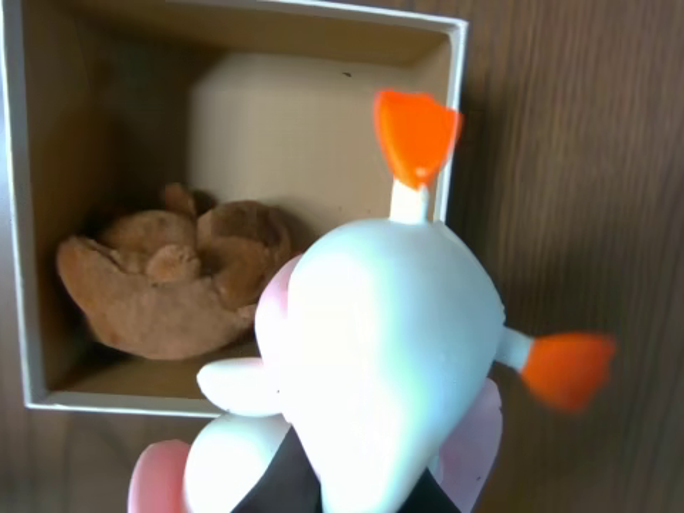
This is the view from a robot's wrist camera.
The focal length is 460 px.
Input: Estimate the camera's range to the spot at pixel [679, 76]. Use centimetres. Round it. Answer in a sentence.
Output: The estimated depth of the spot at pixel [679, 76] from the camera is 31 cm.
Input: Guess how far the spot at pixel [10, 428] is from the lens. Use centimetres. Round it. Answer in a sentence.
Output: The distance between the lens and the spot at pixel [10, 428] is 33 cm.
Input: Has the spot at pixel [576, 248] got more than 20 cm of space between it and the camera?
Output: Yes
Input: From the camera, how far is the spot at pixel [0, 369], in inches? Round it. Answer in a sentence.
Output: The spot at pixel [0, 369] appears at a camera distance of 13 in.
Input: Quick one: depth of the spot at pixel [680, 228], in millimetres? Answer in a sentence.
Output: The spot at pixel [680, 228] is at a depth of 330 mm.
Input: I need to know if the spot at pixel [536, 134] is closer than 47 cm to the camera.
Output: Yes
